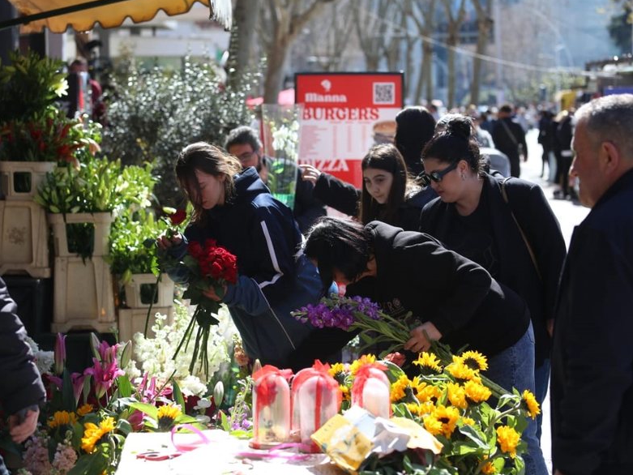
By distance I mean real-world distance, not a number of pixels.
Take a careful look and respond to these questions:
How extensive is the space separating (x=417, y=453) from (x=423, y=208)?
207 cm

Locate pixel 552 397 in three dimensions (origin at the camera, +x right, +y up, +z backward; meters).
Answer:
(0.67, -0.45, -2.98)

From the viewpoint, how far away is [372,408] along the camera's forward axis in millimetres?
3213

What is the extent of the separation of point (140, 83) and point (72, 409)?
7712mm

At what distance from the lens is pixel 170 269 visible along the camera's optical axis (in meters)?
4.65

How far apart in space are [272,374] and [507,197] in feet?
5.22

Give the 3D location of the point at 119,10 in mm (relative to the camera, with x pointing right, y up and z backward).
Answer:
(-1359, 1569, -7278)

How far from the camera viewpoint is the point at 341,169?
990 centimetres

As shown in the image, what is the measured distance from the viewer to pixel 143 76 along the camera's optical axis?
39.7 feet

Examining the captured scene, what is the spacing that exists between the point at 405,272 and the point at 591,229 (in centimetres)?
127

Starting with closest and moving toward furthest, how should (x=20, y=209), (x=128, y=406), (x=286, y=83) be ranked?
(x=128, y=406), (x=20, y=209), (x=286, y=83)

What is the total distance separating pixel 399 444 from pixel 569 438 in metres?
0.47

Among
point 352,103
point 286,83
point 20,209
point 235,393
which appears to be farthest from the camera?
point 286,83

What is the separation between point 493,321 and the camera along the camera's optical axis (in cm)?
410

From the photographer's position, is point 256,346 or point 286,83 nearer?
point 256,346

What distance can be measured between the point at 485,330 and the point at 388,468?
1.29 meters

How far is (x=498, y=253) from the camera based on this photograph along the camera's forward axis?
446 cm

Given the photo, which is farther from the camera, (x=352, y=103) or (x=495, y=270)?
(x=352, y=103)

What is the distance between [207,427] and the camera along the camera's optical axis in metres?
4.17

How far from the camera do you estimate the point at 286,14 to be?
2409 cm

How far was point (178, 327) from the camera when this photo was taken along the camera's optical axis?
6084 millimetres

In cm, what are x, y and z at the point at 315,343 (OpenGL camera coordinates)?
(0, -48, -477)
